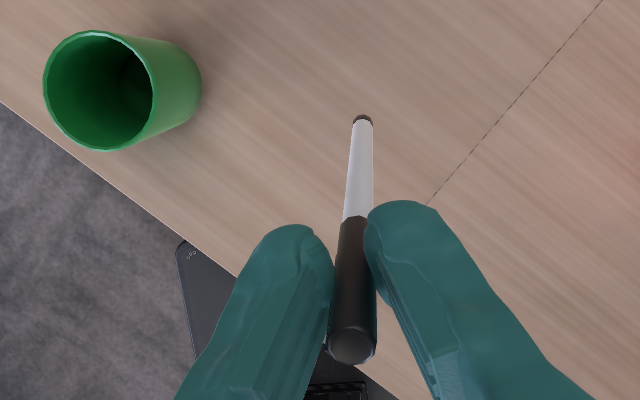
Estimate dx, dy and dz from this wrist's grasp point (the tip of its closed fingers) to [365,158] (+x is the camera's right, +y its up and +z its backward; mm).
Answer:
(7, 25, -55)

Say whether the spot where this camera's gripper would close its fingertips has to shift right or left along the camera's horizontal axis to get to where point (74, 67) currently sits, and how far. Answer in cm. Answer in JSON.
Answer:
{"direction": "left", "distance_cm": 16.9}

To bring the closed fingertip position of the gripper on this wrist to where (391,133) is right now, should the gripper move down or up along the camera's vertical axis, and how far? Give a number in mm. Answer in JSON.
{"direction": "up", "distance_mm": 63}

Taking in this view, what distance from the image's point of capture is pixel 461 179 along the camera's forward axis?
436 millimetres

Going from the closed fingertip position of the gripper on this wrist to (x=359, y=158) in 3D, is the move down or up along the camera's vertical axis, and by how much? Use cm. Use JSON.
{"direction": "up", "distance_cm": 2.5}

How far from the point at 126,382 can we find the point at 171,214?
1.084 meters

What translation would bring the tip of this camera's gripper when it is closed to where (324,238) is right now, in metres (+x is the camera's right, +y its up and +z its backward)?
(-0.003, -0.020, -0.337)

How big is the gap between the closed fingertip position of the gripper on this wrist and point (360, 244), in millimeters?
3

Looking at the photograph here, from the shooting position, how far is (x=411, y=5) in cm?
40.9

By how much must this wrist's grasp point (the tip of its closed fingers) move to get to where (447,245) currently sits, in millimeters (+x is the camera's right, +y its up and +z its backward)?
(16, 4, 20)

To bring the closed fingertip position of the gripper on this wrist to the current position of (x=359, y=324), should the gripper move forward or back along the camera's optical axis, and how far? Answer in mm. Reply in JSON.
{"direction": "back", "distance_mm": 26}

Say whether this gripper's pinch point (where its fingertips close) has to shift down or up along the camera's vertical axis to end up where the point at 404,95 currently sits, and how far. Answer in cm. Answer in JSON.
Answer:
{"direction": "up", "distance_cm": 9.1}

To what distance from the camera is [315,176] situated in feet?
1.468

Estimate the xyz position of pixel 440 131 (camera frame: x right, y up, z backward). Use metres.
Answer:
(0.092, 0.052, -0.429)

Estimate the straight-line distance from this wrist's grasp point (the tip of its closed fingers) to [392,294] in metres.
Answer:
0.024

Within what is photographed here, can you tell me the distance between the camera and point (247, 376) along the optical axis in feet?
0.292

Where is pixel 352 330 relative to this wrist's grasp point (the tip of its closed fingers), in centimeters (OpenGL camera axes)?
(-0.2, -1.0, 2.7)

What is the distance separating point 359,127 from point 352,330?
124 millimetres

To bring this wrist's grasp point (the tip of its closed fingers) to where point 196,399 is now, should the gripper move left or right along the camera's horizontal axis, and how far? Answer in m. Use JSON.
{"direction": "left", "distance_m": 0.027}
